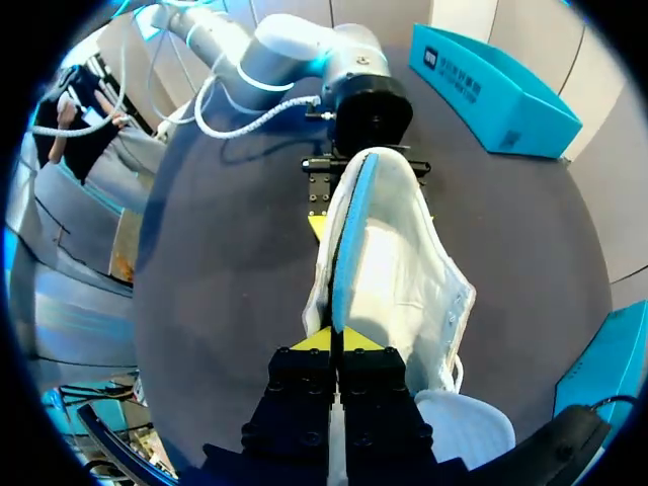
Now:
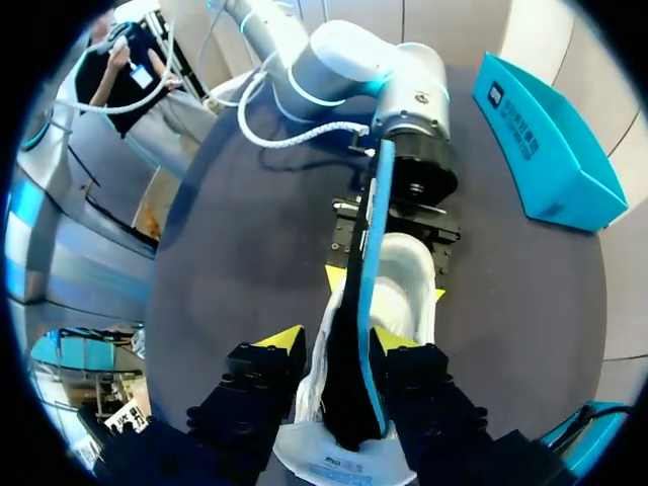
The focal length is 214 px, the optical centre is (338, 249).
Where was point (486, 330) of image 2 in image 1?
[485, 256]
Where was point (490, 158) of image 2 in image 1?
[439, 111]
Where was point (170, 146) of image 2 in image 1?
[130, 183]
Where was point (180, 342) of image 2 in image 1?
[175, 361]
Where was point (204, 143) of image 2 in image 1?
[163, 160]
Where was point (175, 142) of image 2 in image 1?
[134, 180]
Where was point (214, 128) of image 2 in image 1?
[171, 144]
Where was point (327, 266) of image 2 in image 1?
[310, 218]
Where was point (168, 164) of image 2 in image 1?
[131, 203]
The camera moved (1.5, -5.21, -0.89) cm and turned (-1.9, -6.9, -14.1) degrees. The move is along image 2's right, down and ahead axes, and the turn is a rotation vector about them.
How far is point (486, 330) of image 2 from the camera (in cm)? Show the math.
Same point in image 1: (485, 256)
Lens distortion: too large to triangulate
Depth ~ 20.6 cm
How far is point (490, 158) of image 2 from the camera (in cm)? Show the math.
Same point in image 1: (439, 111)
Lens distortion: too large to triangulate
Depth ~ 28.6 cm
